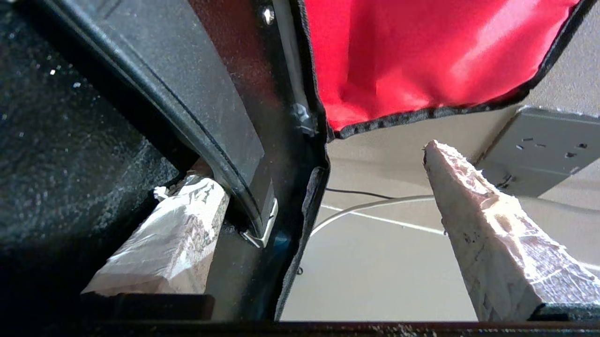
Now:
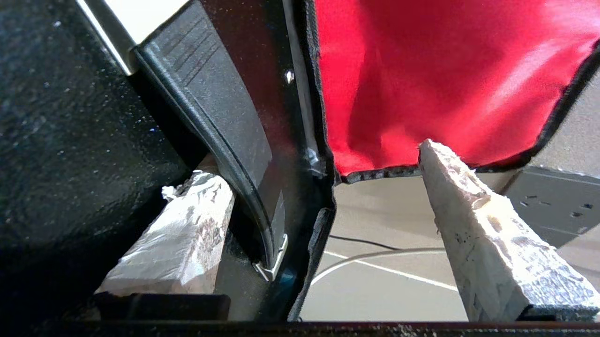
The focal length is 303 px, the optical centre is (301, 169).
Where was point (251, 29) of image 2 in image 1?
out of view
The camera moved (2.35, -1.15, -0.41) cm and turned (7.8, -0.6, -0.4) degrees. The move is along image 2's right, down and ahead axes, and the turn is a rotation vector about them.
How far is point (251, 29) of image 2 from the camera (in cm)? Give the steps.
Match in image 1: out of view, so can't triangulate
Depth ≈ 14.0 cm
